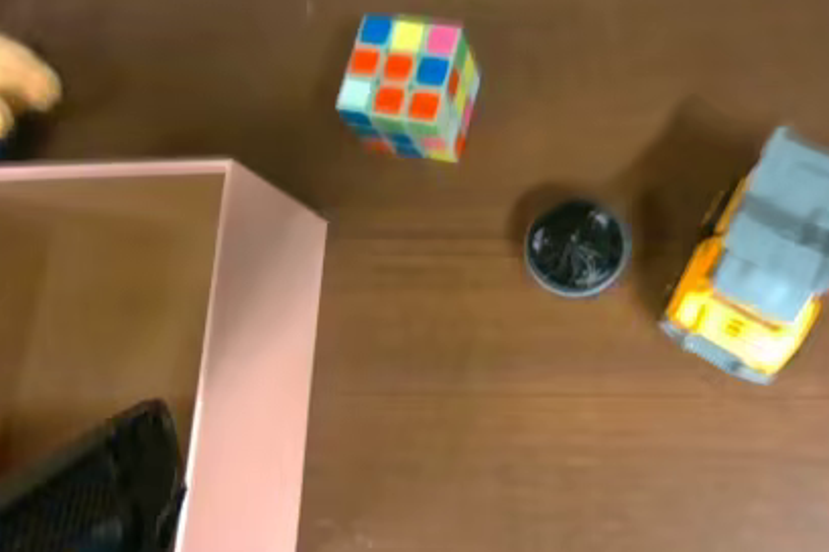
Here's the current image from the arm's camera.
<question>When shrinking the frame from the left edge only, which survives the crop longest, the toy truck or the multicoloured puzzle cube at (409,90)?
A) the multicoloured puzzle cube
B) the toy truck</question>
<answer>B</answer>
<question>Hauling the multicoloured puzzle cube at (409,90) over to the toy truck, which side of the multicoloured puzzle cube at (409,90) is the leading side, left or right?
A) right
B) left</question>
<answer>A</answer>
